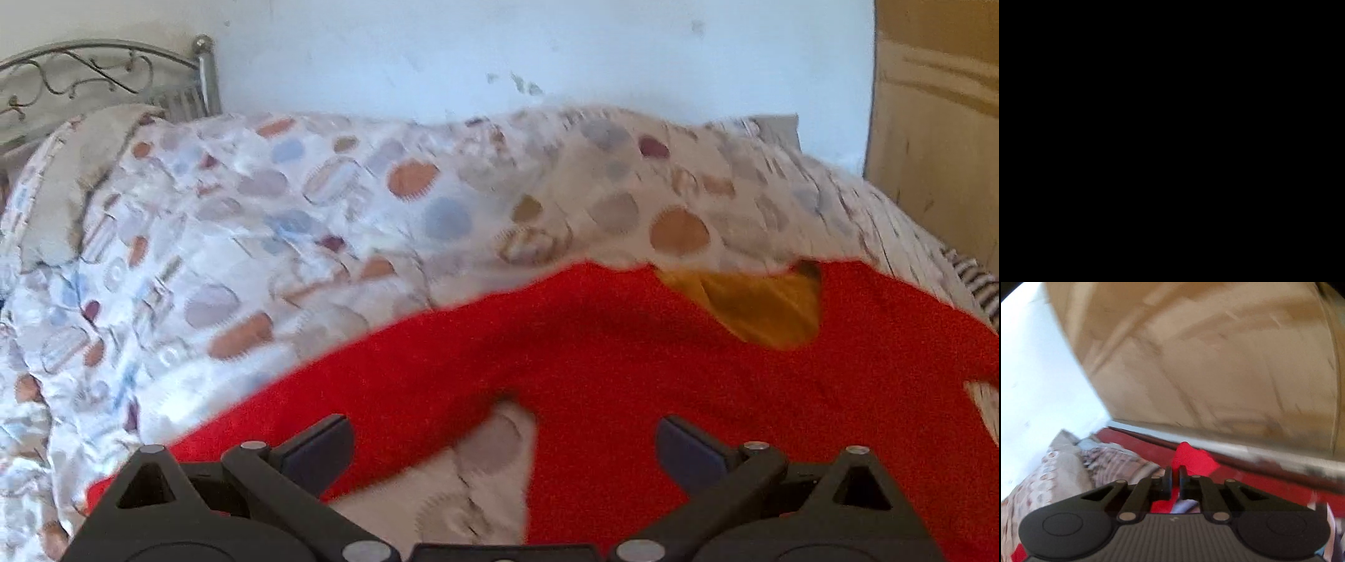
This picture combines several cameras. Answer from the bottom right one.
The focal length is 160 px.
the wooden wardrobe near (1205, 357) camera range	30.6 centimetres.
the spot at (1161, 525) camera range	5.1 centimetres.
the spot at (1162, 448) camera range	48.1 centimetres.
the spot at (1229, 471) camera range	29.9 centimetres.
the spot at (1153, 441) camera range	55.7 centimetres.
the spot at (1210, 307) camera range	21.3 centimetres.
